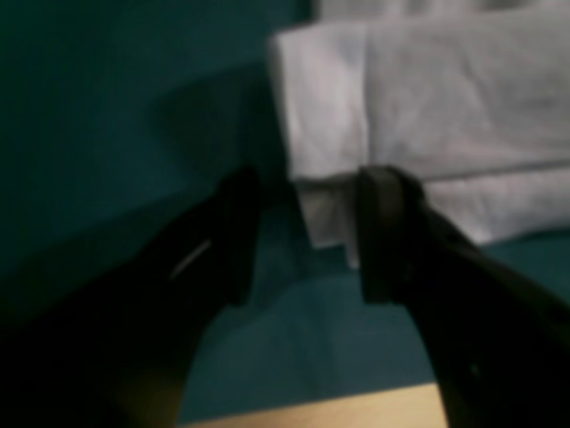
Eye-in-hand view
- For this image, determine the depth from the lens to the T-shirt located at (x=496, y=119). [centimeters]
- 12.4 cm
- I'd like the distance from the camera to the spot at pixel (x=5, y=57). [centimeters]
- 11.6 cm
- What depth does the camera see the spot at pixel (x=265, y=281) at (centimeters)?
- 13.1 cm
